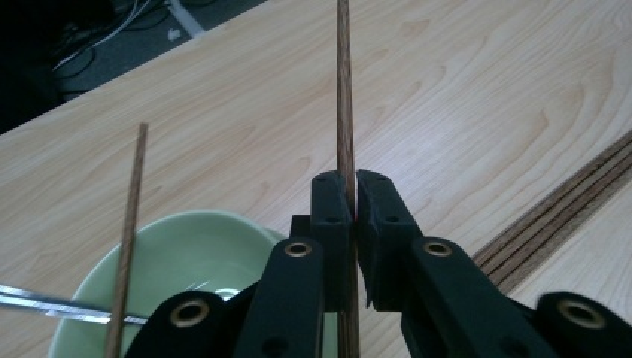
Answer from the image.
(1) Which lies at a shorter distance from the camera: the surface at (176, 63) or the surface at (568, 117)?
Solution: the surface at (568, 117)
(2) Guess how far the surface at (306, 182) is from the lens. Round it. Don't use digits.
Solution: twenty-seven centimetres
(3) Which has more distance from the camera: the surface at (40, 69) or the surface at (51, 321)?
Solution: the surface at (40, 69)
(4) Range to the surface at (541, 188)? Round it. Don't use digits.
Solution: twenty-four centimetres
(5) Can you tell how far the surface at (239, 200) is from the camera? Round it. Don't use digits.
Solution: twenty-six centimetres
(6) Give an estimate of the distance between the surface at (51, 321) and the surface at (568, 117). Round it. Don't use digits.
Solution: forty-three centimetres
